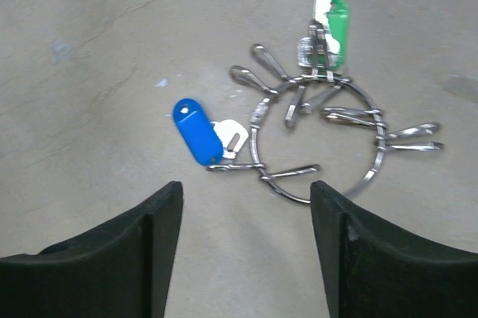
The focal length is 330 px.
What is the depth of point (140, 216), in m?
0.099
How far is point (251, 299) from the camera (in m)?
0.214
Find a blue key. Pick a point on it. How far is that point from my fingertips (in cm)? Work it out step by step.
Where the fingertips would meet: at (246, 187), depth ≈ 15.0 cm
Blue key: at (190, 119), depth ≈ 21.6 cm
Forward = object depth - fingertip depth = 21.6 - 15.0 = 6.6 cm
Right of the fingertips ≈ -3.7 cm
Down from the fingertips ≈ -3.8 cm
Total distance = sqrt(forward^2 + right^2 + down^2) = sqrt(6.6^2 + (-3.7)^2 + (-3.8)^2) = 8.5 cm
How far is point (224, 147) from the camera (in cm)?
21.7
